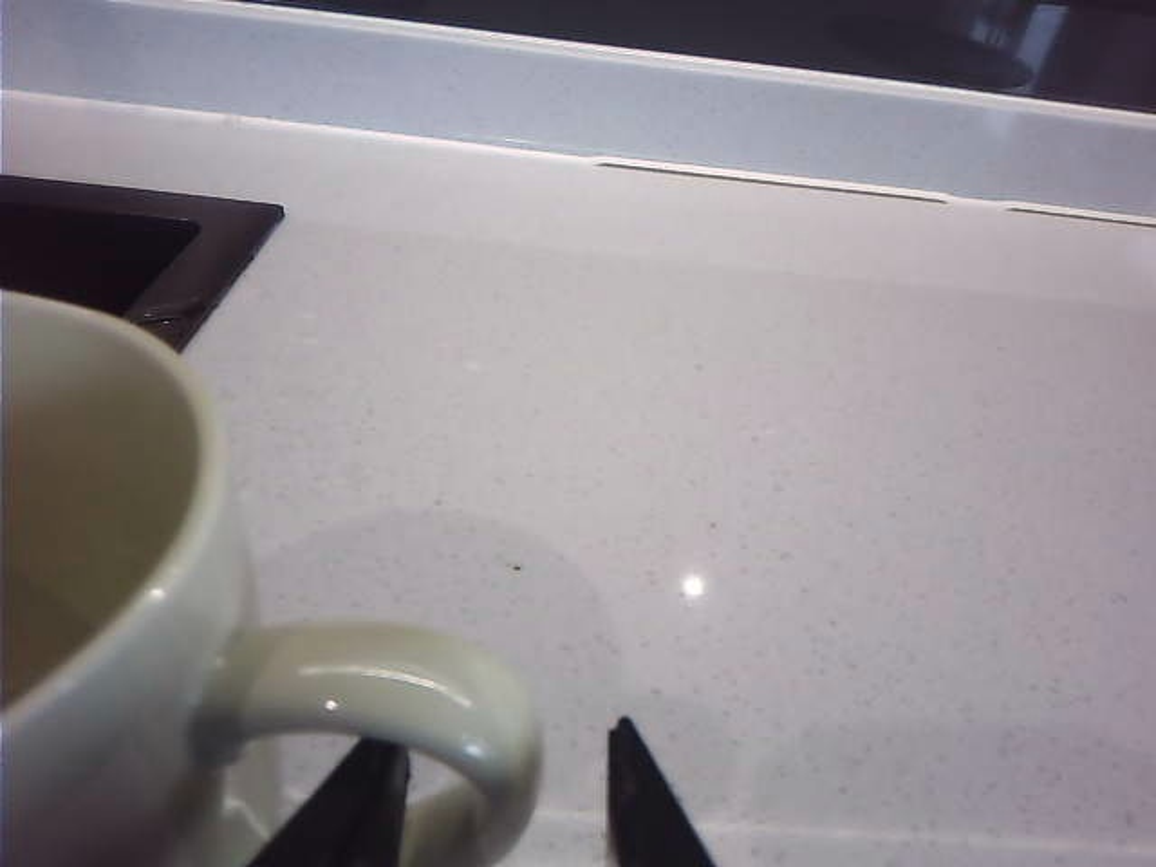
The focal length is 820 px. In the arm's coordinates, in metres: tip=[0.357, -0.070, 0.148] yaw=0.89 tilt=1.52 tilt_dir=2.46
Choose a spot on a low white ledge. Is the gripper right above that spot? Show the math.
Low white ledge: at (596, 112)
Spot straight below the gripper: (511, 750)
Gap right in the image: about 0.006 m
Gap up in the image: about 0.388 m
Image right, in the arm's axes = (cos(yaw), sin(yaw)) = (cos(0.89), sin(0.89)) = (0.629, 0.777)
Image up, in the arm's axes = (-sin(yaw), cos(yaw)) = (-0.777, 0.629)
Move = gap right * image right + gap up * image up = 0.006 * (0.629, 0.777) + 0.388 * (-0.777, 0.629) = (-0.298, 0.249) m
Goal = tip + move = (0.357, -0.070) + (-0.298, 0.249) = (0.059, 0.179) m
Length of the move = sqrt((-0.298)^2 + 0.249^2) = 0.388 m
Lined up (within 0.02 m)? 0.388 >= 0.02, so no
